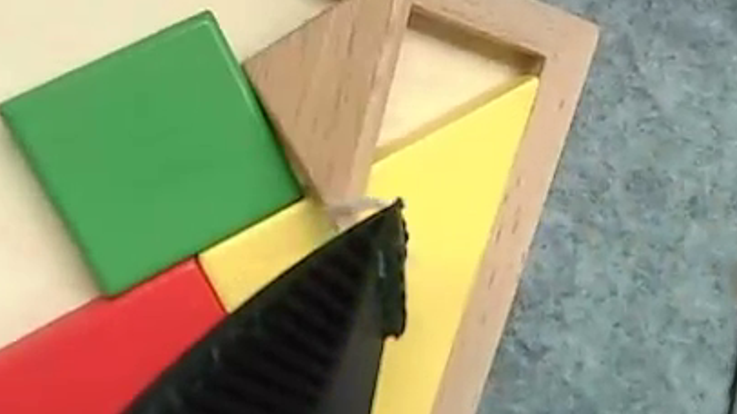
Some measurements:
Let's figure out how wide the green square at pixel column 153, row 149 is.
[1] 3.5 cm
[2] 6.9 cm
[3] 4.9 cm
1
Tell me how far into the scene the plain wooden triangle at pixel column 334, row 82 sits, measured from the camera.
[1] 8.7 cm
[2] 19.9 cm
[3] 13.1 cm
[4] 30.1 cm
3
